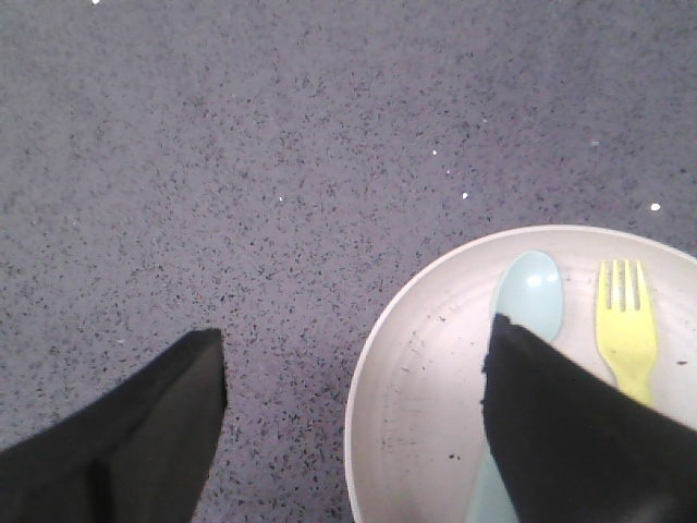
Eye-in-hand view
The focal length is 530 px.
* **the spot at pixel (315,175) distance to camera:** 0.341 m
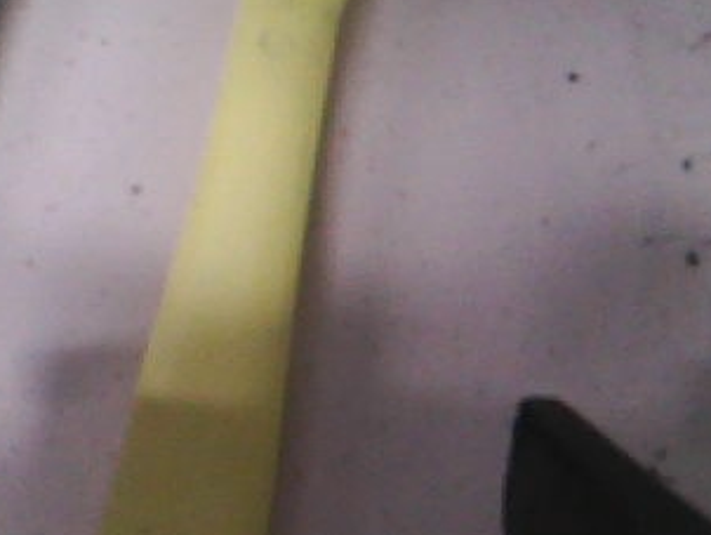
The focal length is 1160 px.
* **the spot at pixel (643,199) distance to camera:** 0.147 m
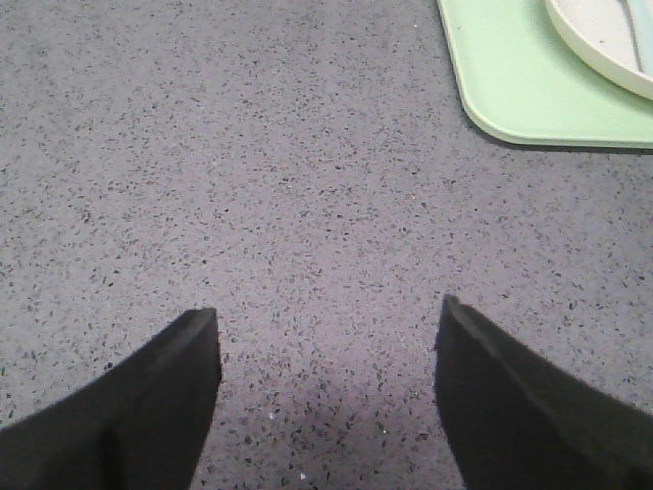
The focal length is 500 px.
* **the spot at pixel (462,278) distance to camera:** 0.255 m
